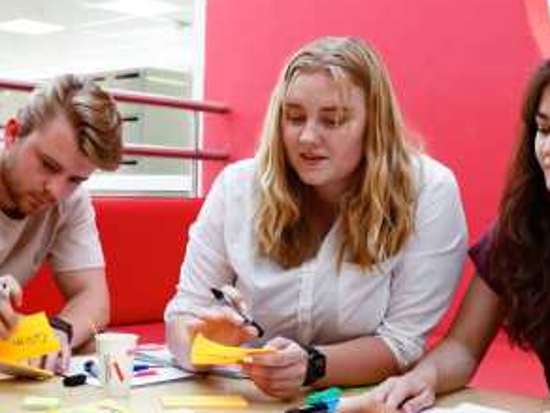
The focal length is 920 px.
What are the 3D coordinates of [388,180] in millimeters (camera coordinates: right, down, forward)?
(229, -53, 1860)

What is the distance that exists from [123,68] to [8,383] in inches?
418

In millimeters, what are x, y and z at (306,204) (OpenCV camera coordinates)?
(65, -4, 1943)

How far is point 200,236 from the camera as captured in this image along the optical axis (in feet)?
6.39

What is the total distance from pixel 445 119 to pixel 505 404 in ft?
4.95

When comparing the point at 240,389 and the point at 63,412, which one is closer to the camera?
the point at 63,412

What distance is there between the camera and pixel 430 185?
6.30ft

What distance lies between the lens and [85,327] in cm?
196

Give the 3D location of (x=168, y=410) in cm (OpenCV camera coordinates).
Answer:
(-16, 31, 140)

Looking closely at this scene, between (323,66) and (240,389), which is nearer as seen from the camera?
(240,389)

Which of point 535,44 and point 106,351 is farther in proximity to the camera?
point 535,44

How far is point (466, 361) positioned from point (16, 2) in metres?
10.4

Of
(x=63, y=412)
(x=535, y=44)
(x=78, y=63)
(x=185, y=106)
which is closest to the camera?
(x=63, y=412)

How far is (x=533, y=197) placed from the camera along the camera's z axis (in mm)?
1783

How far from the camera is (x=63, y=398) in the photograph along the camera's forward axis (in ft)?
4.74

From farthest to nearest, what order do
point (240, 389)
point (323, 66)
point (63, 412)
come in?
point (323, 66) > point (240, 389) > point (63, 412)

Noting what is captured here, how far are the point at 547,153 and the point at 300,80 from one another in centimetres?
51

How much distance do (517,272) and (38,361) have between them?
88 cm

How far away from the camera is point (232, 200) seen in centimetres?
194

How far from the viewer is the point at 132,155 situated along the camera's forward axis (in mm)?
3355

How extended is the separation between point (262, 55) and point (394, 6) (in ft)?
2.29

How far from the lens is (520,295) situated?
1688mm

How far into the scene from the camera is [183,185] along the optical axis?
4.10 metres
